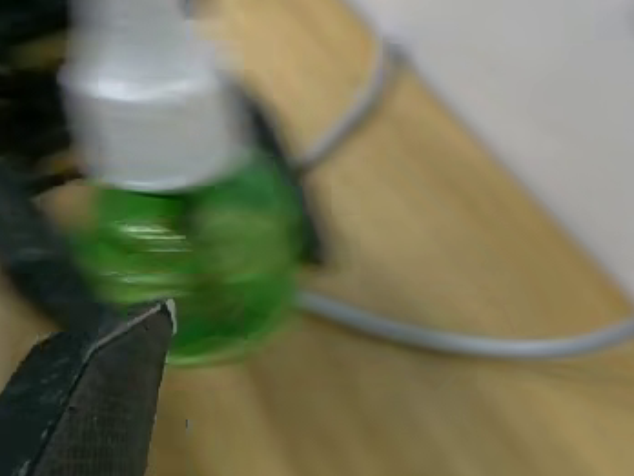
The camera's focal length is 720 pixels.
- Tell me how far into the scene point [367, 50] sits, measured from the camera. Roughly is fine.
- 39 centimeters.
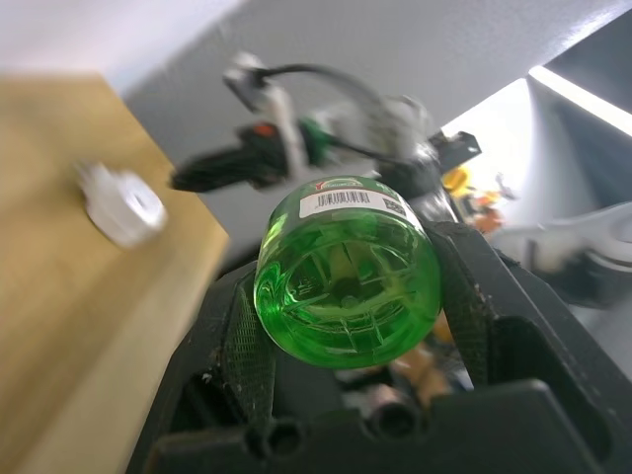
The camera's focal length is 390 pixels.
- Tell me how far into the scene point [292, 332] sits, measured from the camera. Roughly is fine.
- 9 centimeters.
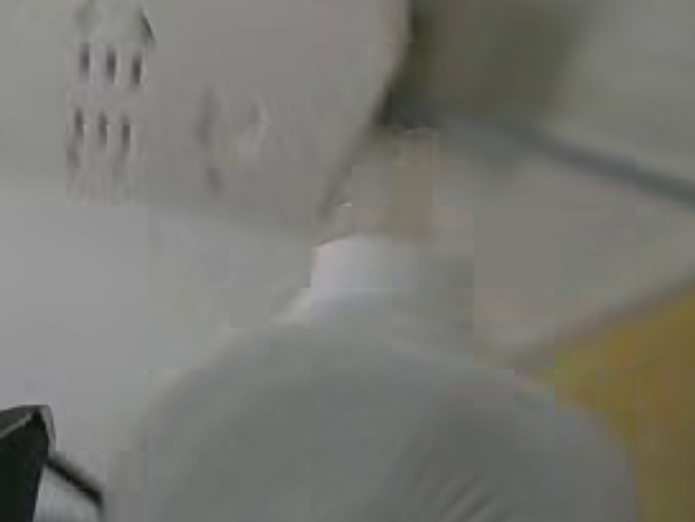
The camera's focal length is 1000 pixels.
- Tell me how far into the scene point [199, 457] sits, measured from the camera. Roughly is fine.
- 10 centimeters.
